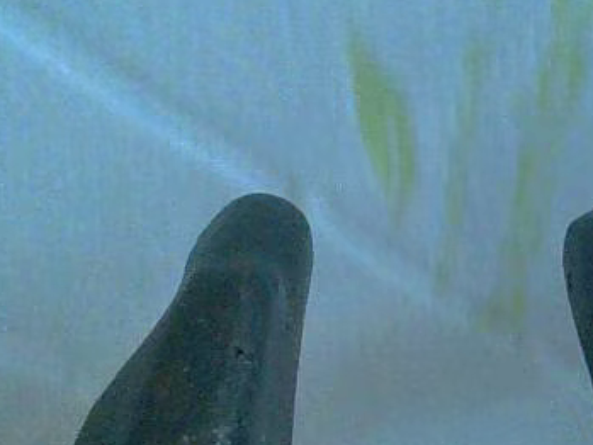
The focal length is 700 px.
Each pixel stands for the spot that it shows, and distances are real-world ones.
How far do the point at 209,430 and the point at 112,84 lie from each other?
12.8cm

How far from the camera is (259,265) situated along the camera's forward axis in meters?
0.079

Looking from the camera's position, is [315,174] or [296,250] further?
[315,174]

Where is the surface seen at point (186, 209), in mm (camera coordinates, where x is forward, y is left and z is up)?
(199, 30, 4)

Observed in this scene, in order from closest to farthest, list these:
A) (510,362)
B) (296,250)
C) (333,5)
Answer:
(296,250)
(333,5)
(510,362)

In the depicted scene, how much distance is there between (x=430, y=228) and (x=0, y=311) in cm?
13.5

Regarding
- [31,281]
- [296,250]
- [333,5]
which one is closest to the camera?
[296,250]

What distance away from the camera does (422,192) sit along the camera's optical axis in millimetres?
194

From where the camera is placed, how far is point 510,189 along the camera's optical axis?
0.635 feet

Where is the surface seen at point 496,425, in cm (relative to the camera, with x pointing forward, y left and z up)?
(28.1, -8.4, -8.5)

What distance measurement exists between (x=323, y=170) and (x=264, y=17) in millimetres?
47

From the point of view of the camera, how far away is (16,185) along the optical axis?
193 mm

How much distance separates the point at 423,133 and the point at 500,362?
11.0cm

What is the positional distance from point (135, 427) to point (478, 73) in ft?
0.441

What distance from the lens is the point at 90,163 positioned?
0.617 ft

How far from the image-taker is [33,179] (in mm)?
191

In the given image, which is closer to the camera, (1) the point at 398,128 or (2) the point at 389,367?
(1) the point at 398,128

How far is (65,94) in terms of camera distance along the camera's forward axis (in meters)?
0.174

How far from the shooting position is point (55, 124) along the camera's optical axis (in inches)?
7.07

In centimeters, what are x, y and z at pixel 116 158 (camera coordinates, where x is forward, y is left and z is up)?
(18.7, 4.7, 1.7)

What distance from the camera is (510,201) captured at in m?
0.197

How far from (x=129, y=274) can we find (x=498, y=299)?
0.387ft
